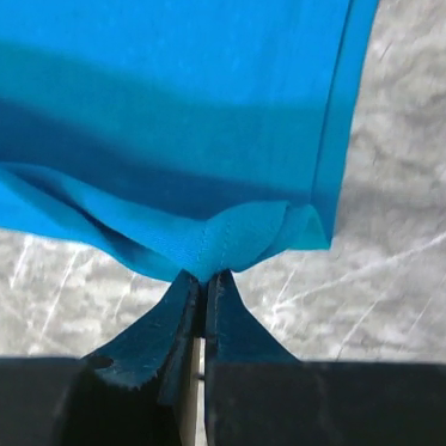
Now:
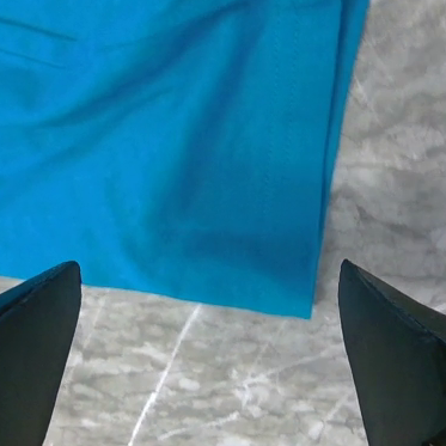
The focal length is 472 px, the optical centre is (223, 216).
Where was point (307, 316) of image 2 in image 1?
[330, 244]
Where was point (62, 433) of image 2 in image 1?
hidden
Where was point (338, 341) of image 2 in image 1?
[356, 267]
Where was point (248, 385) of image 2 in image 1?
[276, 310]
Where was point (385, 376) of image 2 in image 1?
on the gripper
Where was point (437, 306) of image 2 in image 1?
[440, 234]
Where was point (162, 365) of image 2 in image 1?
hidden
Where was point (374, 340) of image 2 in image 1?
on the gripper
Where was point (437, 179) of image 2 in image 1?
[440, 122]
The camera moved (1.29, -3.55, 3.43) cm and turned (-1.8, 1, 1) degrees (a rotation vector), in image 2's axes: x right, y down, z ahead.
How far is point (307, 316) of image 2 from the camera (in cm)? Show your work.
Match in image 1: (330, 244)
Lens distortion: small
With the camera's turn undone = (330, 244) rotated by (1.8, -1, -1) degrees = (322, 227)
Disparity in y = 227 - 316 = -89 px
Pixels from centre = 227 - 216 = 11 px
Depth = (focal length * move down - pixels from centre * move ahead) / disparity = (472 * (-3.55) - 11 * 3.43) / (-89) = (-1675.6 - 37.73) / (-89) = -1713.33 / (-89) = 19.3 cm
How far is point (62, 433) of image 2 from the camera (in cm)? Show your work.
Match in image 1: hidden, so can't triangulate
Estimated depth ≈ 24.6 cm
